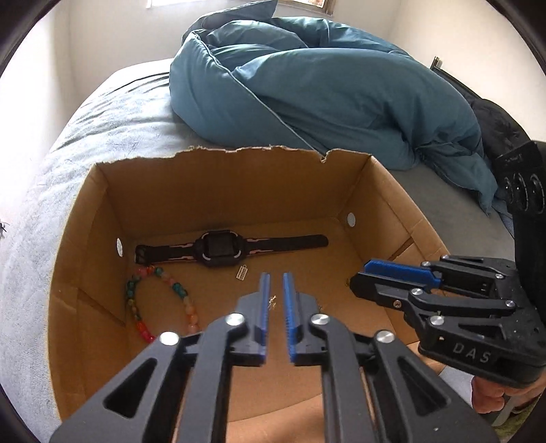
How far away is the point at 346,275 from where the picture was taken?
245mm

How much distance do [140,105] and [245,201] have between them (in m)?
0.466

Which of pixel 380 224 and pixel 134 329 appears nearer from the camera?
pixel 134 329

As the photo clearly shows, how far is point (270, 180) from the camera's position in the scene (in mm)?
210

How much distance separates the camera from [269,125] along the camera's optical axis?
31.5 cm

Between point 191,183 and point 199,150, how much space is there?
3.5 cm

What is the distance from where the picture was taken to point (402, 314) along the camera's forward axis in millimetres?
192

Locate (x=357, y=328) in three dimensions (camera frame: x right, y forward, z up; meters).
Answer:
(0.094, 0.203, -0.110)

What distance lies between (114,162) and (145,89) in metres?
0.549

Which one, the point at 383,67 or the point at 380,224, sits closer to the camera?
the point at 380,224

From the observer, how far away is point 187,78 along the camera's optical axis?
0.308 metres

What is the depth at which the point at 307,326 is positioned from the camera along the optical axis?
0.077 m

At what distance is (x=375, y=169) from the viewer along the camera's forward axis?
21.6 cm

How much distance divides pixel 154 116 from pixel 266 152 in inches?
15.33

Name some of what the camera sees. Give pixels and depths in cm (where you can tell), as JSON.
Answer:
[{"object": "coloured bead bracelet", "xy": [160, 300]}, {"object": "black watch", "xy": [218, 252], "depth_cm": 21.3}, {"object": "open cardboard box", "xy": [385, 191], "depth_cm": 20.8}, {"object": "small silver charm", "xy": [241, 272], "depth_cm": 21.8}, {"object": "bed", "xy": [112, 112], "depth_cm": 36.5}]

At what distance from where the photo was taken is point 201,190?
19.3 cm

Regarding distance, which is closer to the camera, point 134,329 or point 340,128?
point 134,329

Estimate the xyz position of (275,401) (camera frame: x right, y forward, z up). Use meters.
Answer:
(0.002, 0.144, -0.157)
